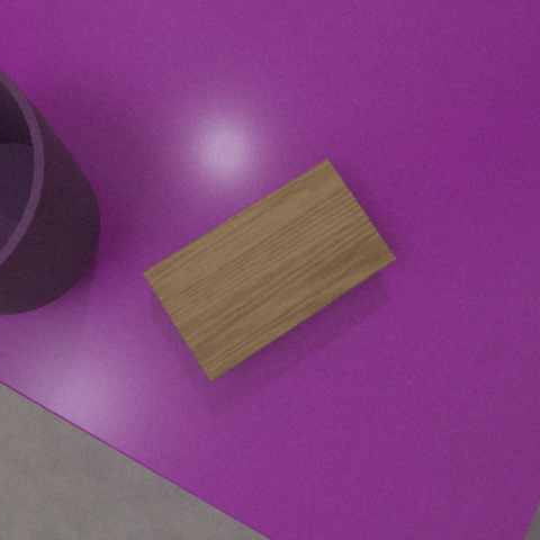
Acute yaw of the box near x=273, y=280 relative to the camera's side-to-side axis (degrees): 33
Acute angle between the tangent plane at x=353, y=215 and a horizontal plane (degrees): 0
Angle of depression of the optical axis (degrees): 81
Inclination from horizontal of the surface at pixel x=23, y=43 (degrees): 0
